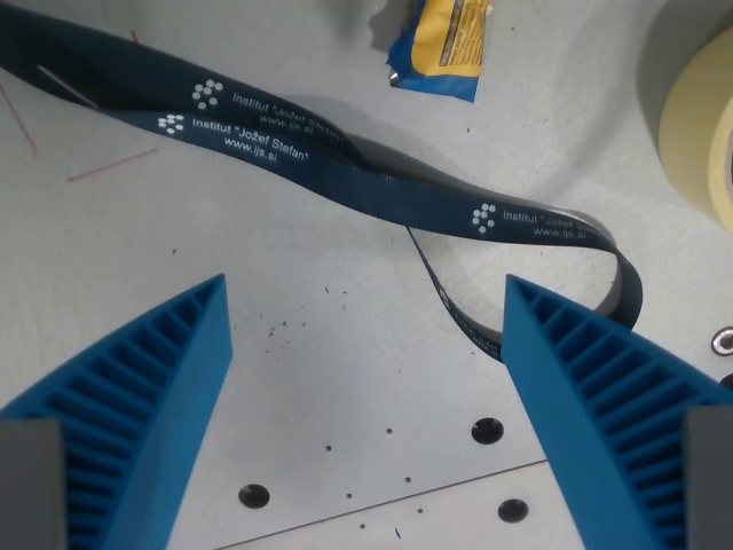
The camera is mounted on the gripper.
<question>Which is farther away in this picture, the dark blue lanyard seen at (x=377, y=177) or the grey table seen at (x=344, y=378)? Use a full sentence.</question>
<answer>Of the dark blue lanyard seen at (x=377, y=177) and the grey table seen at (x=344, y=378), the one with the larger depth is the grey table.</answer>
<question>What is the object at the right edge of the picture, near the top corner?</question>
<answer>A roll of cream-coloured tape</answer>
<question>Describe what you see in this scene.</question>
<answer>A dark blue printed lanyard lies twisted across a scuffed, light grey surface with several holes in it. A yellow and blue wrapper and a roll of tape are near the top and right, and two blue ribbed gripper fingers reach in from the lower corners.</answer>
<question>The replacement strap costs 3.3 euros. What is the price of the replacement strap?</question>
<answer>The replacement strap costs 3.3 euros.</answer>
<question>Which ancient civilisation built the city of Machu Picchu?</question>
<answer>Machu Picchu was built by the Inca.</answer>
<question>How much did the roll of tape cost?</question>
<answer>I can't tell what the tape cost from a photo.</answer>
